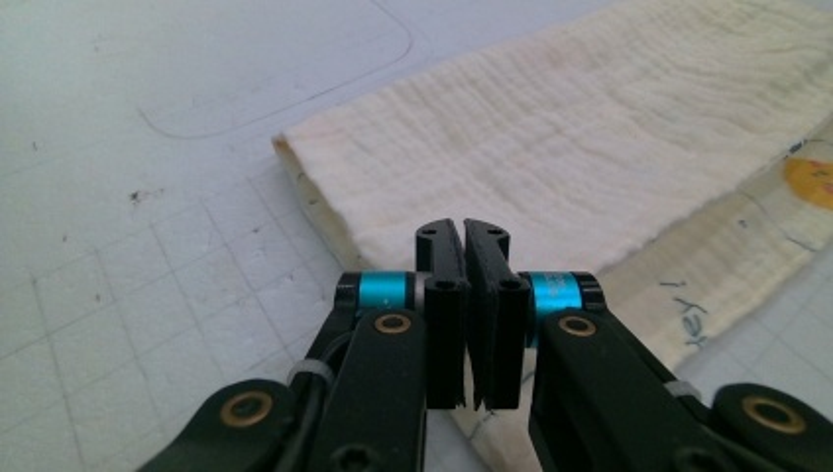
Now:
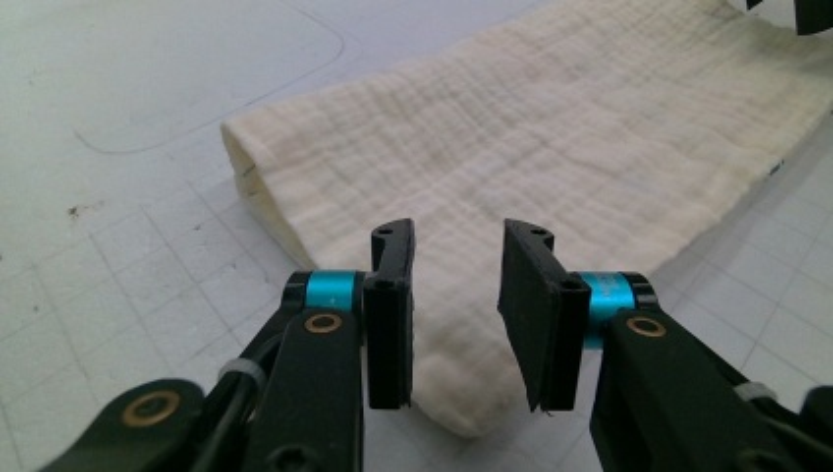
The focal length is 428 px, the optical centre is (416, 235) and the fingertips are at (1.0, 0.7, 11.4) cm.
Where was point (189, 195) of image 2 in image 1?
[249, 193]
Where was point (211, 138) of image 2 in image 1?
[271, 132]
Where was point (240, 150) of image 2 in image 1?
[293, 159]
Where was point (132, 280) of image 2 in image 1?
[190, 278]
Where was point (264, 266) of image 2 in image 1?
[319, 281]
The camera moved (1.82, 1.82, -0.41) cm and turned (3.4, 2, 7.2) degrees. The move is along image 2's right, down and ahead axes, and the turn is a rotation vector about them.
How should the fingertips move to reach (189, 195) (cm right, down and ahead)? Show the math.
Same point in image 1: (249, 193)
Lens distortion: small
Corrected for the turn = (249, 193) rotated by (-3.4, -2, -7.2) degrees = (230, 240)
Parallax in y = 240 - 195 = 45 px
Pixels from centre = 240 - 235 = 5 px
Depth = (focal length * move down - pixels from centre * move ahead) / parallax = (428 * 1.82 - 5 * (-0.41)) / 45 = (778.96 - (-2.05)) / 45 = 781.01 / 45 = 17.4 cm
Right of the camera = (x - centre x) * depth / focal length = (189 - 416) * 17.4 / 428 = -9.2 cm
Down from the camera = (y - centre y) * depth / focal length = (195 - 235) * 17.4 / 428 = -1.6 cm
From the fingertips = (right, down, depth) - fingertips = (-9.2, -1.6, 17.4) - (1.0, 0.7, 11.4) = (-10.2, -2.3, 6.0) cm
Between the fingers? no
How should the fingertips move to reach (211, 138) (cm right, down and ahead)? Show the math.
Same point in image 1: (271, 132)
Lens distortion: small
Corrected for the turn = (271, 132) rotated by (-3.4, -2, -7.2) degrees = (246, 177)
Parallax in y = 177 - 138 = 39 px
Pixels from centre = 177 - 235 = -58 px
Depth = (focal length * move down - pixels from centre * move ahead) / parallax = (428 * 1.82 - (-58) * (-0.41)) / 39 = (778.96 - 23.78) / 39 = 755.18 / 39 = 19.4 cm
Right of the camera = (x - centre x) * depth / focal length = (211 - 416) * 19.4 / 428 = -9.3 cm
Down from the camera = (y - centre y) * depth / focal length = (138 - 235) * 19.4 / 428 = -4.4 cm
From the fingertips = (right, down, depth) - fingertips = (-9.3, -4.4, 19.4) - (1.0, 0.7, 11.4) = (-10.3, -5.1, 8.0) cm
Between the fingers? no
